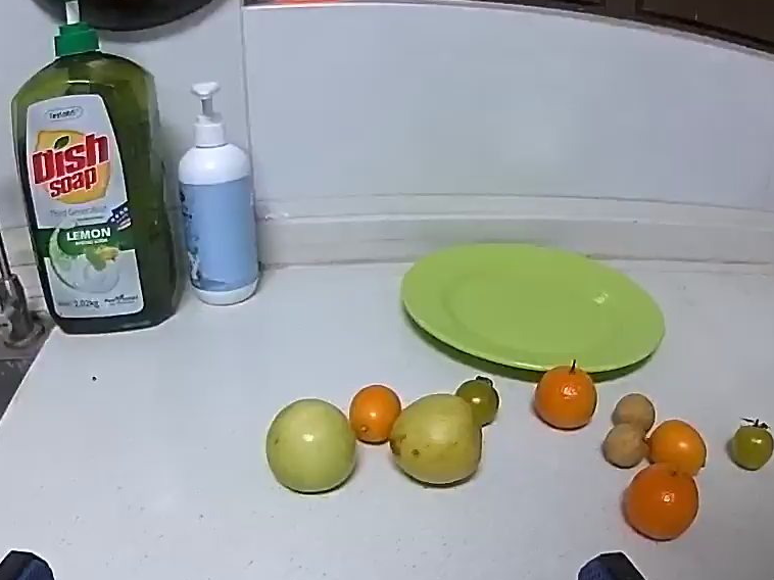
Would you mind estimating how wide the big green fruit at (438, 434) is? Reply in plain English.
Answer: A grasp on the big green fruit at (438, 434) requires a jaw opening of about 0.049 m.
